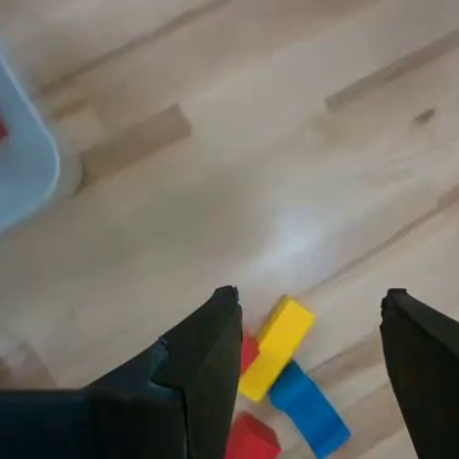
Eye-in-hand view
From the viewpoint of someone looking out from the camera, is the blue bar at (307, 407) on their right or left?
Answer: Right.
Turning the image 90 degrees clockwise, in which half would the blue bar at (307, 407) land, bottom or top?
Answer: Bottom.
